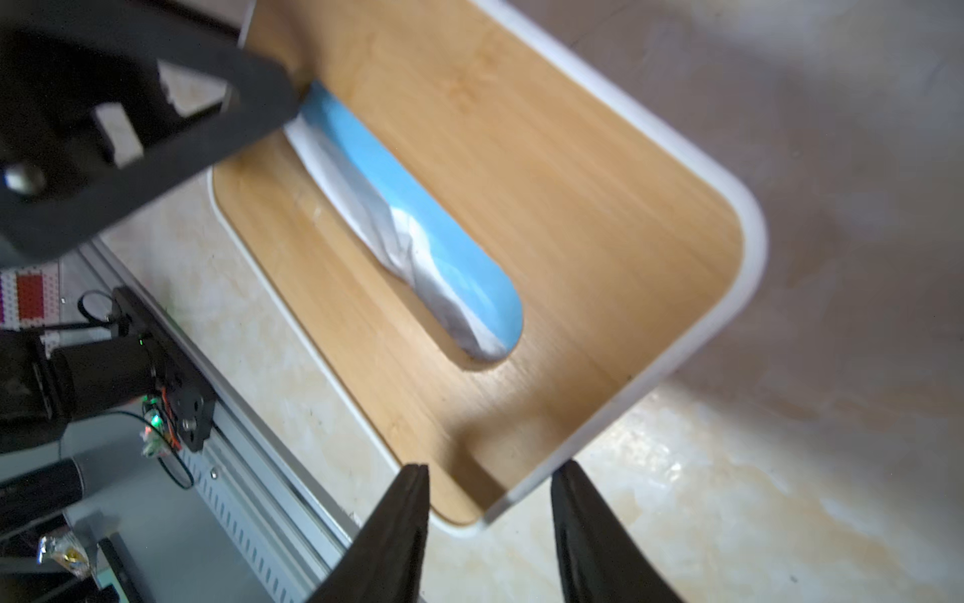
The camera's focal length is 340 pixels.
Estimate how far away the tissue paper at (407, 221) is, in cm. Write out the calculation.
Real size ~ 2.7 cm
Edges: (373, 253), (432, 198)
Apparent size = sqrt((432 - 373)**2 + (253 - 198)**2) = 81 px
Distance from the camera = focal length * real size / apparent size = 340 * 2.7 / 81 = 11.3 cm
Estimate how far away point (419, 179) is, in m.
0.105
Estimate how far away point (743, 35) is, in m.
0.114
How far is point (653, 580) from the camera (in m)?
0.059
